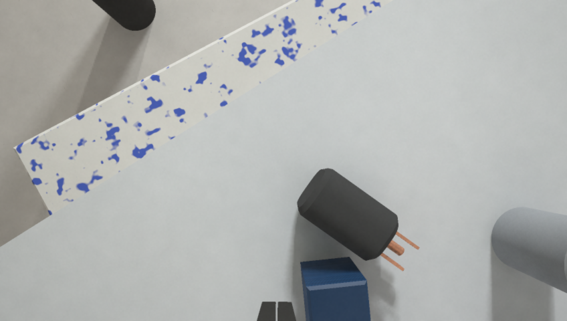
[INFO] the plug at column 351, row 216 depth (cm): 17.5
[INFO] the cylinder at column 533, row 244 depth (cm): 18.0
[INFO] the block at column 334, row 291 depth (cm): 17.0
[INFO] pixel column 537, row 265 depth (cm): 17.8
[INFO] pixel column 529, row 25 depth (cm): 21.5
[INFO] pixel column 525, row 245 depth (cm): 18.6
